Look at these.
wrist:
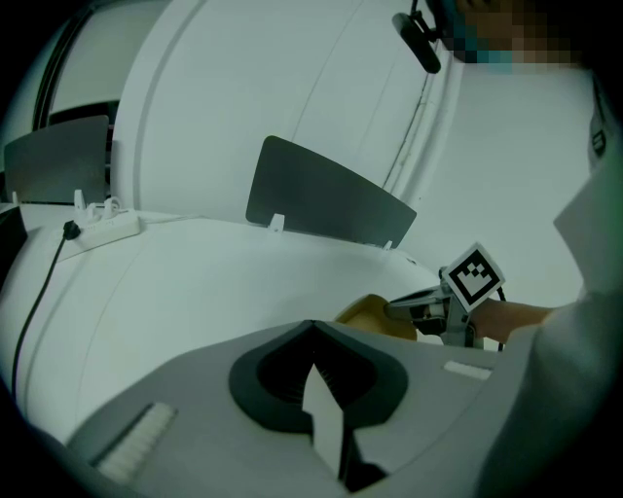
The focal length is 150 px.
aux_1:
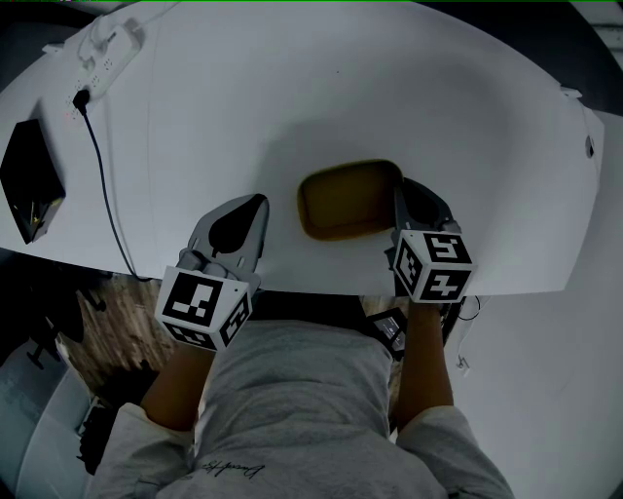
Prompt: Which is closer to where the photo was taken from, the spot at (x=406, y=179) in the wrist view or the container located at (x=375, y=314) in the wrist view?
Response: the container located at (x=375, y=314) in the wrist view

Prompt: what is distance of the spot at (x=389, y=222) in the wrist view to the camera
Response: 64.0 cm

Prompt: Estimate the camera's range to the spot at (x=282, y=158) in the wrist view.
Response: 33.6 cm

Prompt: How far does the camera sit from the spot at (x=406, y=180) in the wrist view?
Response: 57.5 cm

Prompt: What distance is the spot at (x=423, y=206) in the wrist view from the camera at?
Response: 75.2 cm

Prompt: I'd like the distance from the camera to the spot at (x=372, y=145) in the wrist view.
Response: 52.8 cm

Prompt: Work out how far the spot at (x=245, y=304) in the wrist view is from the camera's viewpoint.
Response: 20.2 cm

